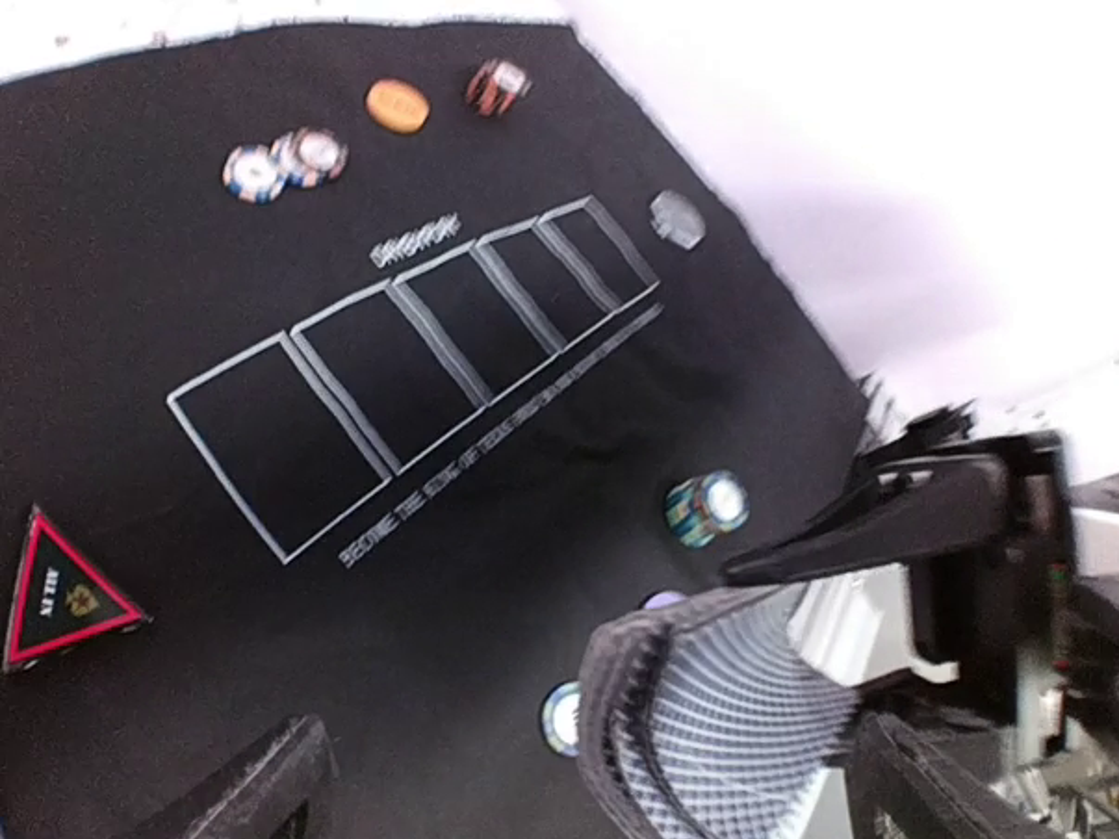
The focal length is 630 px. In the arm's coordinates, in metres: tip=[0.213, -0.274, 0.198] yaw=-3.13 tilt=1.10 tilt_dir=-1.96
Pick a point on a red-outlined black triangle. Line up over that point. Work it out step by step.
Red-outlined black triangle: at (88, 567)
Spot straight below the gripper: (312, 744)
Offset right in the picture: about -0.106 m
Offset up in the picture: about 0.049 m
Picture right, in the arm's axes = (cos(yaw), sin(yaw)) = (cos(-3.13), sin(-3.13)) = (-1.000, -0.012)
Picture up, in the arm's axes = (-sin(yaw), cos(yaw)) = (0.012, -1.000)
Move = offset right * picture right + offset up * picture up = -0.106 * (-1.000, -0.012) + 0.049 * (0.012, -1.000) = (0.107, -0.048) m
Goal = tip + move = (0.213, -0.274) + (0.107, -0.048) = (0.320, -0.322) m
Distance to move = sqrt(0.107^2 + (-0.048)^2) = 0.117 m
Lined up already (within 0.02 m)? 0.117 >= 0.02, so no
